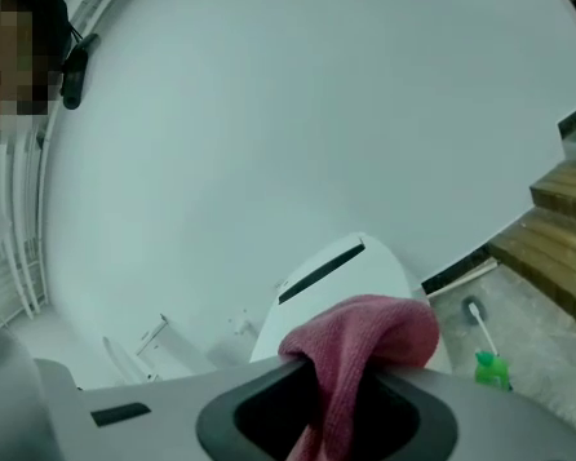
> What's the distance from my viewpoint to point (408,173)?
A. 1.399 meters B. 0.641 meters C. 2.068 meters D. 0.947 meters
B
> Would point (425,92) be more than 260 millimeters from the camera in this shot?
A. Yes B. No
A
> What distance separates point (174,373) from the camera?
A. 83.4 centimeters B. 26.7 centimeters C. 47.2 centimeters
A
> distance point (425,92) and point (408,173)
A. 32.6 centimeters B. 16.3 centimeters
A
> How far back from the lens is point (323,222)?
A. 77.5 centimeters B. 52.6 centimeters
A
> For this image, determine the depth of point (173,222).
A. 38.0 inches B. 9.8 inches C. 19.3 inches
A
